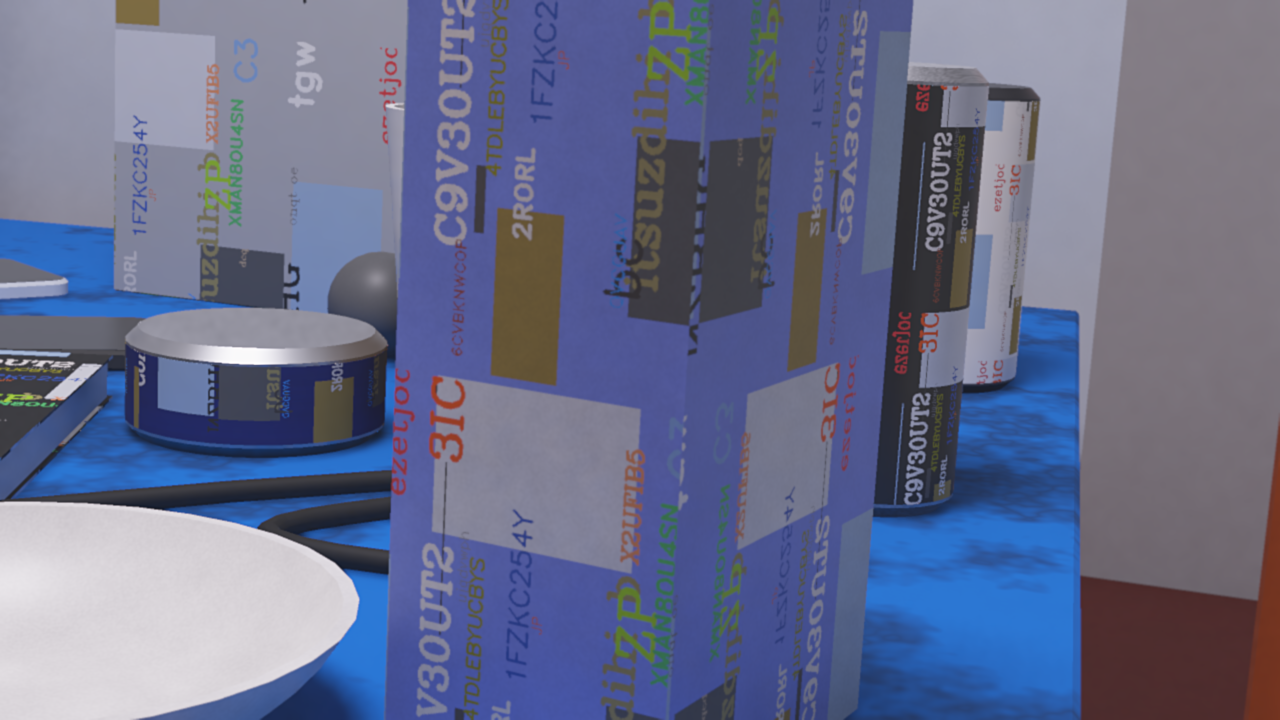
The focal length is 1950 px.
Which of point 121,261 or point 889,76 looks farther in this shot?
point 121,261

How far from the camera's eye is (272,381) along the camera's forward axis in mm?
608

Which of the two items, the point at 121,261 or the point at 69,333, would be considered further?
the point at 121,261

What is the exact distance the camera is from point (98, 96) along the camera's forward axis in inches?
47.46

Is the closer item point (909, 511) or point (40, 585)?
point (40, 585)

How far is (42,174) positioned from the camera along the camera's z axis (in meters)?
1.223

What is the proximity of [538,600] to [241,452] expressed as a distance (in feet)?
0.939

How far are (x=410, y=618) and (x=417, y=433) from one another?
35 millimetres

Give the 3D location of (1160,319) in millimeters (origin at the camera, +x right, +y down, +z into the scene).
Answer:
(792, -62, 2973)

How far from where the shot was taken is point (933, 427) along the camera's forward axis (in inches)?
22.89

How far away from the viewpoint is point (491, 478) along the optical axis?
348 millimetres

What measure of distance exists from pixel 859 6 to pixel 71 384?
1.165ft

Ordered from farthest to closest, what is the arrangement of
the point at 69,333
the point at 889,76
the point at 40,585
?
the point at 69,333 > the point at 40,585 > the point at 889,76

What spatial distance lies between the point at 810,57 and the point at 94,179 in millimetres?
940

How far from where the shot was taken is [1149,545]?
9.948 feet

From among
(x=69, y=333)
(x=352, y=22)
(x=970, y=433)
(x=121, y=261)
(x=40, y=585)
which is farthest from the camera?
(x=121, y=261)

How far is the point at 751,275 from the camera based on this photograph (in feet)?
1.128

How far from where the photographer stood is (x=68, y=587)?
43.5 cm

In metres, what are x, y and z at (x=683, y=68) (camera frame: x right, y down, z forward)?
(0.007, -0.048, 0.319)

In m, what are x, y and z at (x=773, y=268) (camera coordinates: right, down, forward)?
(0.024, -0.016, 0.352)

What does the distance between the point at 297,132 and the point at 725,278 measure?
0.566m

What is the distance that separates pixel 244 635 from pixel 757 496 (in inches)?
4.81

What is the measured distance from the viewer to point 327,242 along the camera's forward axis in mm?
872
